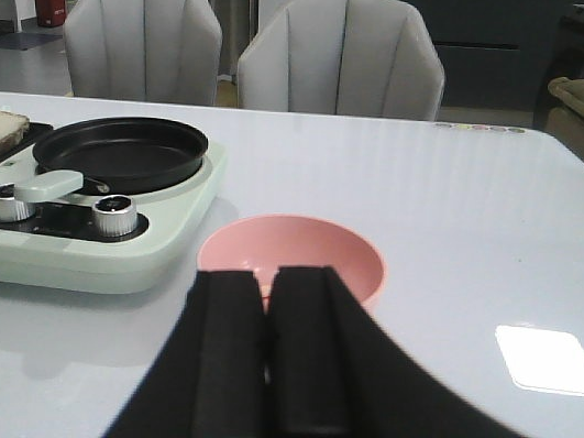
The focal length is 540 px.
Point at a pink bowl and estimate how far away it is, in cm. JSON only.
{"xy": [260, 244], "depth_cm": 42.8}
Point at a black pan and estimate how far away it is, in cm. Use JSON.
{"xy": [122, 154], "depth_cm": 56.2}
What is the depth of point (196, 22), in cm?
171.6
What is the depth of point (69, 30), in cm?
165.7
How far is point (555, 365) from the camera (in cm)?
37.8
